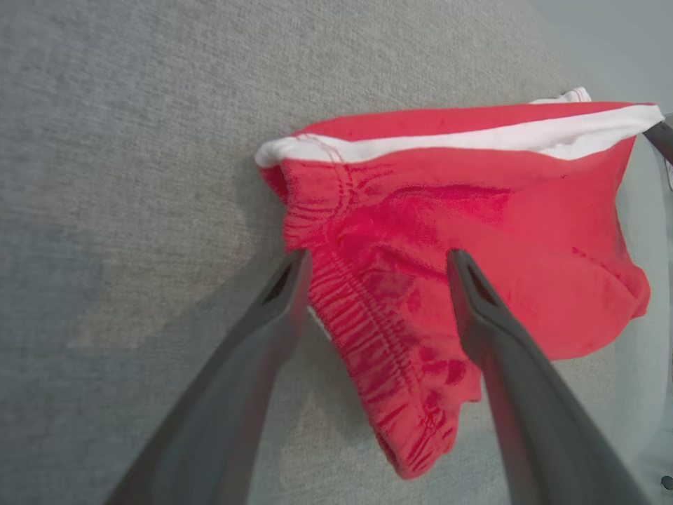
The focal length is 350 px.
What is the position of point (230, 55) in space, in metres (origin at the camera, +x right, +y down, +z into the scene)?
(-0.036, -0.067, 0.116)

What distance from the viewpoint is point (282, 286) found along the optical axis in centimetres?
9.0

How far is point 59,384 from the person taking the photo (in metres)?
0.09

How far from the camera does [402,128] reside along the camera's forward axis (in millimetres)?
134

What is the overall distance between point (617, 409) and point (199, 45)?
46.4 centimetres

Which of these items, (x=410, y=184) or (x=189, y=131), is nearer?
(x=189, y=131)

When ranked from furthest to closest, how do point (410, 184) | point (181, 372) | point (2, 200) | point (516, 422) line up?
point (410, 184) > point (181, 372) > point (2, 200) > point (516, 422)

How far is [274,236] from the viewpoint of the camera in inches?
4.84

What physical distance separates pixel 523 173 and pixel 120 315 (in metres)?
0.18

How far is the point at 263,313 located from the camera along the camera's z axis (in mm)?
81

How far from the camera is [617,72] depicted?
0.77m

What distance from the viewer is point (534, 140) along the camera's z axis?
6.72 inches

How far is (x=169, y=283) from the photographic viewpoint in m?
0.11

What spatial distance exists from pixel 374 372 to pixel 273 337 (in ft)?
0.17

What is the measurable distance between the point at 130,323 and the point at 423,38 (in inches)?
7.13

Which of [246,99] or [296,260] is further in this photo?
[246,99]

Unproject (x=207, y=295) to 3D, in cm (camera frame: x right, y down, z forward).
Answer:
(-4.0, 1.4, 11.2)

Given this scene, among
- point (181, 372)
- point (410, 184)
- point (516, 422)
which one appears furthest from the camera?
point (410, 184)

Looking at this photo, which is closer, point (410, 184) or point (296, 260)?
point (296, 260)

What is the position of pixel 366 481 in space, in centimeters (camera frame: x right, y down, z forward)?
(1.3, 9.9, 14.7)

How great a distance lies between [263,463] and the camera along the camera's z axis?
12.3 centimetres

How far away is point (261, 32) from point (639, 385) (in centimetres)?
52.5
